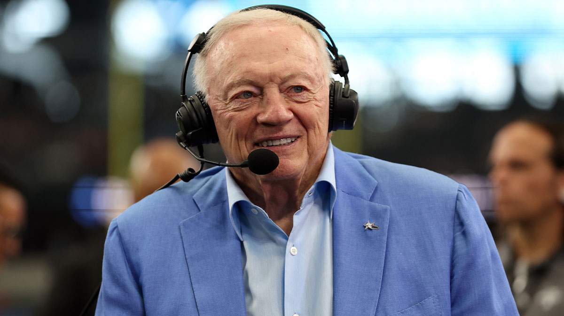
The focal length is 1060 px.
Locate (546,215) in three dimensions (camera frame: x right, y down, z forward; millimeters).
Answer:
(1230, 267, 4937)

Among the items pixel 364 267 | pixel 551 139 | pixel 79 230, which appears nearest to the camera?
pixel 364 267

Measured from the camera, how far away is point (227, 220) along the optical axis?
283 cm

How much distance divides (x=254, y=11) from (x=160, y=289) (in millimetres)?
760

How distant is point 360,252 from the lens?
2611 mm

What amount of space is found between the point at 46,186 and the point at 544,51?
341cm

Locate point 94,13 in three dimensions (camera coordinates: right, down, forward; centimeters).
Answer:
(-127, -98, 719)

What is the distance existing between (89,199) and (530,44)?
3.09m

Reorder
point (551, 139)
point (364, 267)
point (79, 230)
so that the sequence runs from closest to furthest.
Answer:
point (364, 267), point (551, 139), point (79, 230)

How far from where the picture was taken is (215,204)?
9.61 ft

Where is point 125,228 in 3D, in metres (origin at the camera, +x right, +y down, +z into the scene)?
(-0.41, 0.18, 2.78)

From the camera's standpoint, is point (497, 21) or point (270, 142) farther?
point (497, 21)

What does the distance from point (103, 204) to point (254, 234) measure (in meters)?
4.32

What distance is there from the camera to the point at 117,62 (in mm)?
7145

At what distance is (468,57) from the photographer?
23.1ft

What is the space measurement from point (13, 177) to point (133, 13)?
208cm

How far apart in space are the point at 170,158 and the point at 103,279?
118 inches

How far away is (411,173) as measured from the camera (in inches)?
114

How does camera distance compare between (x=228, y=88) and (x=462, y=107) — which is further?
(x=462, y=107)

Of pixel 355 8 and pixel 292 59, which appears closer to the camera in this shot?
pixel 292 59

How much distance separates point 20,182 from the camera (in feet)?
21.0

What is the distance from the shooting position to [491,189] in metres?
6.78

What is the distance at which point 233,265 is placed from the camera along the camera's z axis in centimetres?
262
